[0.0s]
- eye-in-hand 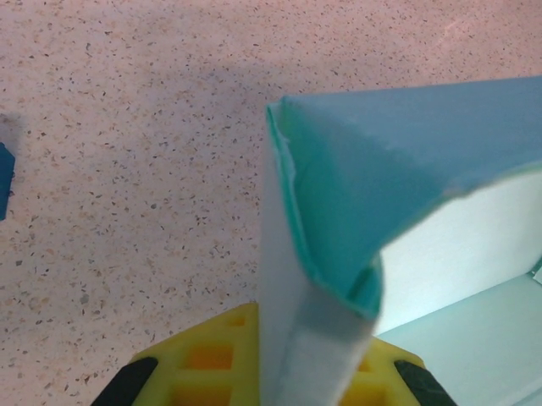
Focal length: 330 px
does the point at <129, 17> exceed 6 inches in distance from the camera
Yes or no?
Yes.
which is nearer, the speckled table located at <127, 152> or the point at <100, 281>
point at <100, 281>
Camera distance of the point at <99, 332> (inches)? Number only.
7
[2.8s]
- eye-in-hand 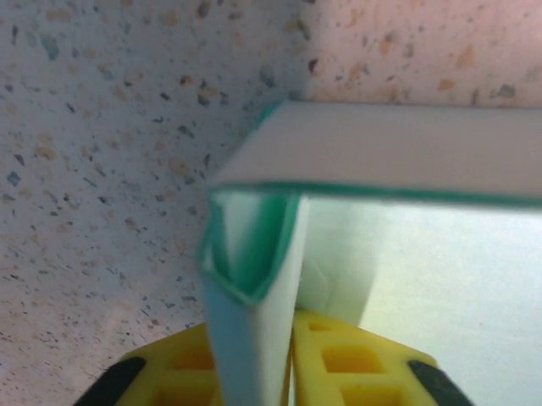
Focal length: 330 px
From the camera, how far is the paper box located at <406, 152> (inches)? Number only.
2
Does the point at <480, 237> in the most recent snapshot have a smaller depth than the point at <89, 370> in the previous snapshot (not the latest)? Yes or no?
Yes.
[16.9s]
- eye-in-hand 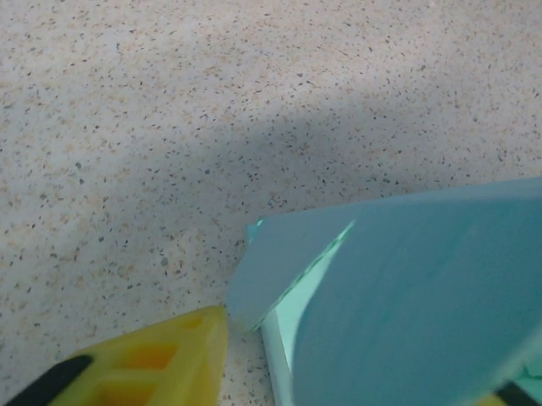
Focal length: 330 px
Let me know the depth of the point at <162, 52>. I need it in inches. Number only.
10
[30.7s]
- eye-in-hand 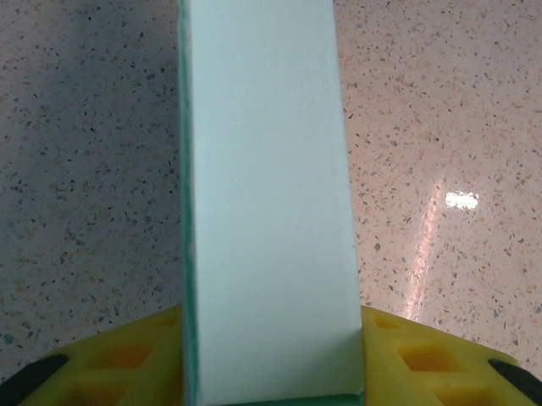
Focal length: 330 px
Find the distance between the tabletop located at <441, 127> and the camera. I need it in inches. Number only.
8
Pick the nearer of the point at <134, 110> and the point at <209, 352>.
point at <209, 352>
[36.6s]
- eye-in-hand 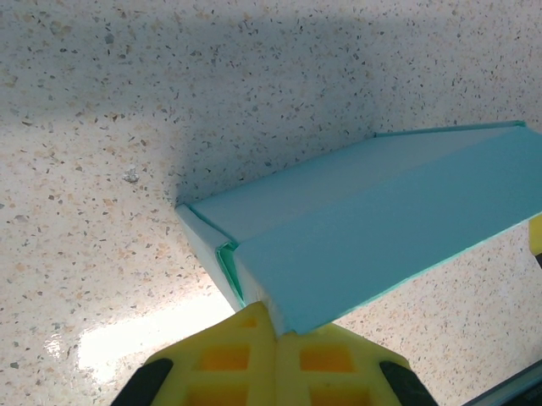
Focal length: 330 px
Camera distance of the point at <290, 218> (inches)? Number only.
5
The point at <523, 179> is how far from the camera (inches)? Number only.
4
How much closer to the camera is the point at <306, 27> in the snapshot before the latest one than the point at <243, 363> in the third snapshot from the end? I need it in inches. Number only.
4
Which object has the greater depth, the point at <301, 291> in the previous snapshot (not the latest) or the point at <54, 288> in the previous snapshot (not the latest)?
point at <54, 288> in the previous snapshot (not the latest)
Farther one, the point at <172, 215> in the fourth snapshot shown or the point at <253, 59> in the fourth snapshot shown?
point at <172, 215> in the fourth snapshot shown
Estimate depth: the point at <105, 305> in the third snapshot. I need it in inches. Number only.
7
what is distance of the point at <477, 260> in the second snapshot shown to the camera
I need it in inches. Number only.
3
